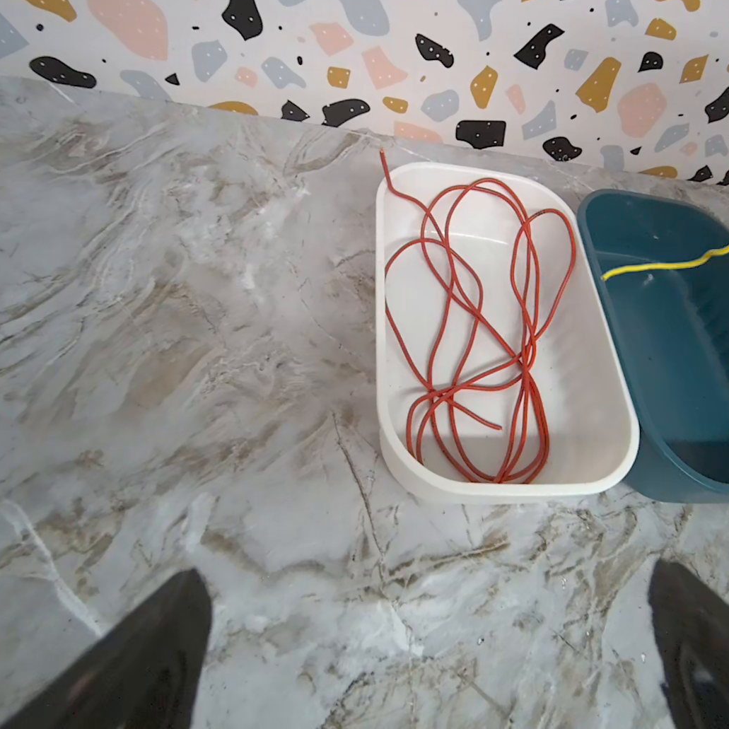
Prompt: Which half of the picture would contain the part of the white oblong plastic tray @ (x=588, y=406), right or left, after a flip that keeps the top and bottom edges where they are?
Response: left

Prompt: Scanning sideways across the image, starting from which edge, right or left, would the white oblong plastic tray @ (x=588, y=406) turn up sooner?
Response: right

